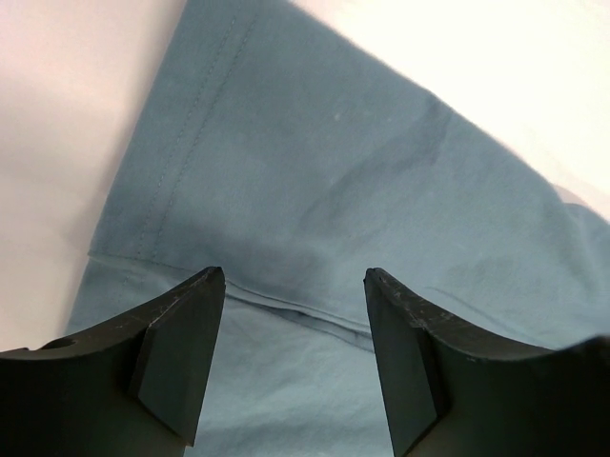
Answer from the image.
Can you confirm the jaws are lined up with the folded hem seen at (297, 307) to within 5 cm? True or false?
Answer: True.
